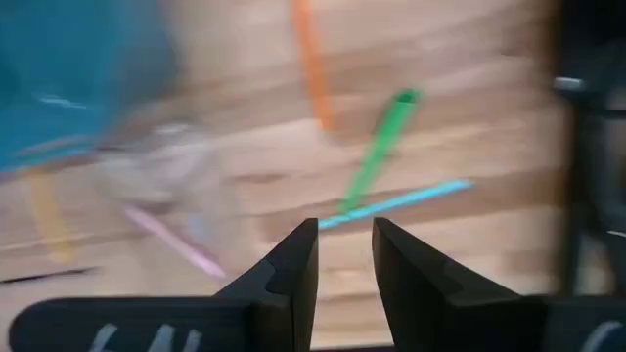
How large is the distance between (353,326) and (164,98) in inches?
13.80

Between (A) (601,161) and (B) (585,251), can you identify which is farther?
(B) (585,251)

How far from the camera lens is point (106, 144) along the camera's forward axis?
0.327 m

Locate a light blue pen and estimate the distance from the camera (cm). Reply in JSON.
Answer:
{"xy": [397, 203], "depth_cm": 33.1}

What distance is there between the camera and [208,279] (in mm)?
398

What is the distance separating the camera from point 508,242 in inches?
13.45

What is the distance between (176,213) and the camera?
0.358 m

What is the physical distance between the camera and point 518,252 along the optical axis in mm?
347

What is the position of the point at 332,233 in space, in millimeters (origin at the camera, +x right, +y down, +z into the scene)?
(14, 62, 355)

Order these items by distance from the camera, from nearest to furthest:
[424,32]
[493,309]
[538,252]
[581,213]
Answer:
1. [493,309]
2. [424,32]
3. [581,213]
4. [538,252]

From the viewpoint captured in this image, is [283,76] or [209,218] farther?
[209,218]

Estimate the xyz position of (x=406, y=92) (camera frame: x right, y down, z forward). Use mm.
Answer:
(77, -75, 280)

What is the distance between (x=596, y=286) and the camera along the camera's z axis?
32.5 cm

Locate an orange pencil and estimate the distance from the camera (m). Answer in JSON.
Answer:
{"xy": [312, 64], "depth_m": 0.277}

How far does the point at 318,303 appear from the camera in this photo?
402mm

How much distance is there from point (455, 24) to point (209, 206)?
0.295 m

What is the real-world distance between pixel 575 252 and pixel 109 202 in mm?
508

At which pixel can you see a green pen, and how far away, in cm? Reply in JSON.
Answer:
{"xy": [377, 147], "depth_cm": 30.5}

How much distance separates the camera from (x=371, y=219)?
0.342m

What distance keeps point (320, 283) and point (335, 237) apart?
0.071 meters
